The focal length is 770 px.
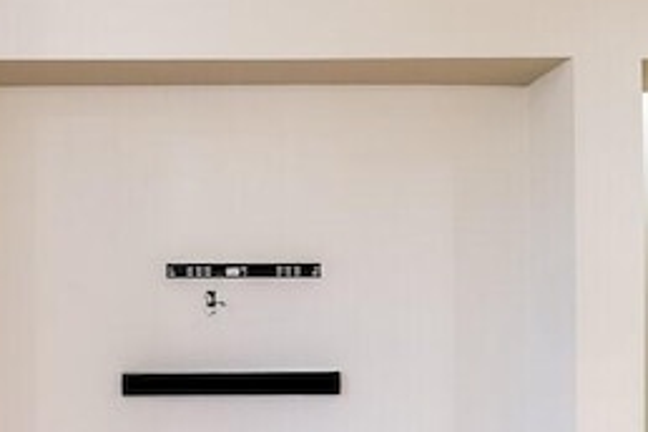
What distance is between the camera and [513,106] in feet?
14.7

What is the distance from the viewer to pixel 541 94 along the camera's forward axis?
14.1 feet

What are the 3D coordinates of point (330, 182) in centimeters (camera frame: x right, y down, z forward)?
(2, -18, 435)

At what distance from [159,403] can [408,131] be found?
206 centimetres

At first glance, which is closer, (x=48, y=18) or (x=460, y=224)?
(x=48, y=18)

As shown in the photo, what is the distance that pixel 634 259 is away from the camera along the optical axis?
3.85 metres

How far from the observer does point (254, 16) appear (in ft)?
12.4

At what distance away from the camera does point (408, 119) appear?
14.5 ft

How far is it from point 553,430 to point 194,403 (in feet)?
6.21

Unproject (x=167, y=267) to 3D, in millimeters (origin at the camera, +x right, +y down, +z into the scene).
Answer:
(-880, 291, 4171)

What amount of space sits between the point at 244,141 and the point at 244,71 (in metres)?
0.45

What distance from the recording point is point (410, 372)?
4.32 m

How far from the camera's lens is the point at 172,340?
13.7 ft

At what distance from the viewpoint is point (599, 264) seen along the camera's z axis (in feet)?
12.6

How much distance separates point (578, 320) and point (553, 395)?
0.46 meters

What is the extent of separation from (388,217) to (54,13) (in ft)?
6.72

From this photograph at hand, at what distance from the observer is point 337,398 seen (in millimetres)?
4270

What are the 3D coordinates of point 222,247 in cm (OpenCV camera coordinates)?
(-58, 18, 425)

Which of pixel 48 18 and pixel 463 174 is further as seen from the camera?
pixel 463 174

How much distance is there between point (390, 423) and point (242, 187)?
1562 mm
